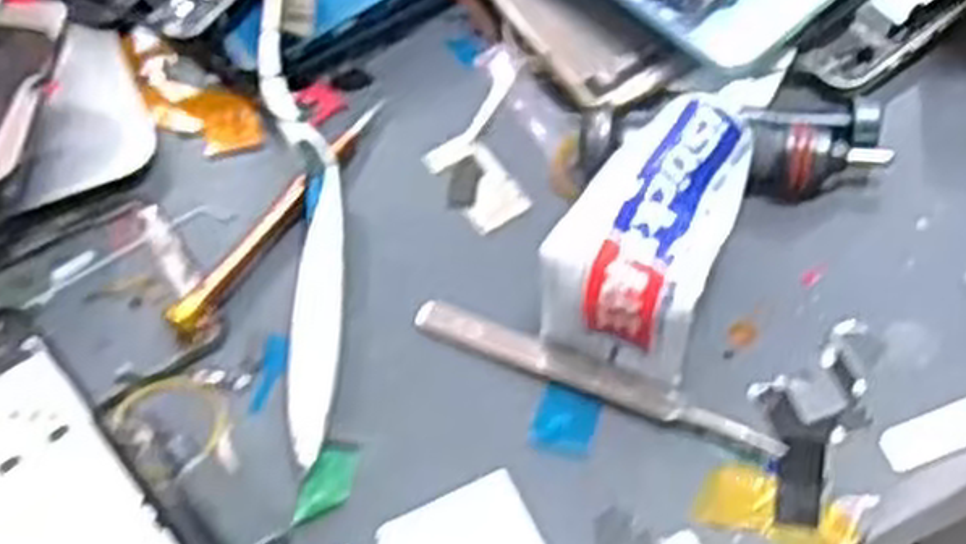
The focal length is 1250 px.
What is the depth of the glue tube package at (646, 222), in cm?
37.7
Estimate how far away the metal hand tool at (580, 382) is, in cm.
37.8
